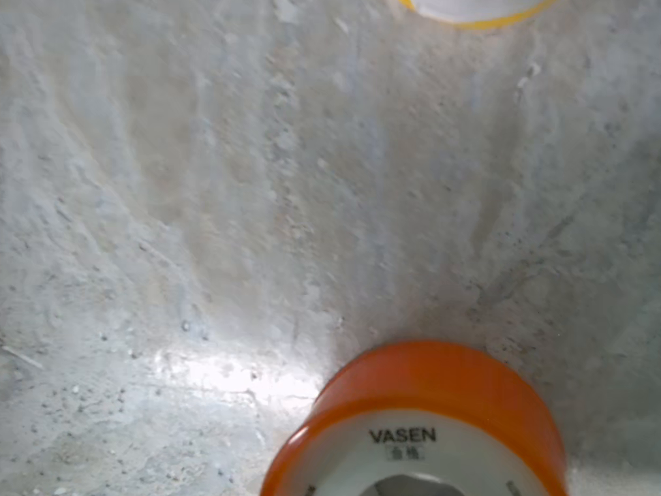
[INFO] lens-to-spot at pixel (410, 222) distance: 10cm
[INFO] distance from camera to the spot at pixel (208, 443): 12cm
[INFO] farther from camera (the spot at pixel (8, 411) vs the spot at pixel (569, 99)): The spot at pixel (8, 411)
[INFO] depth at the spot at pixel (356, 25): 10cm
